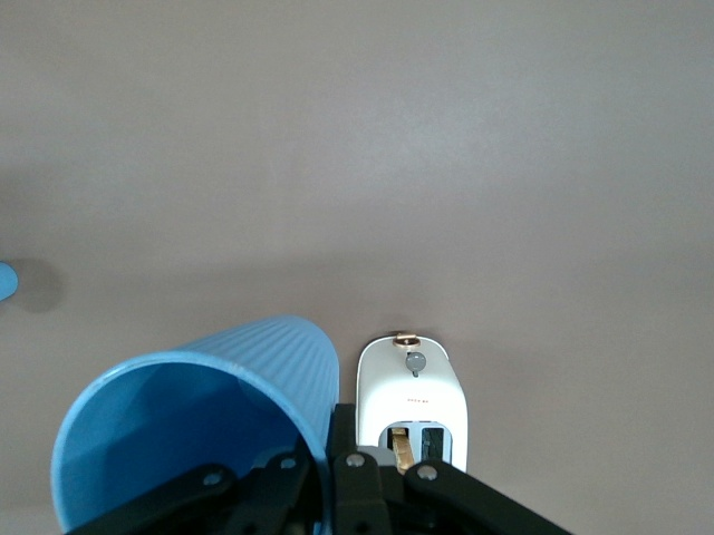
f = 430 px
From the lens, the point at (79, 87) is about 599 mm away.
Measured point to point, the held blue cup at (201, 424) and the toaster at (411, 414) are 358 mm apart.
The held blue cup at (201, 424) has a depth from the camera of 188 mm.
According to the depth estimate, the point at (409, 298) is 650 mm from the camera.
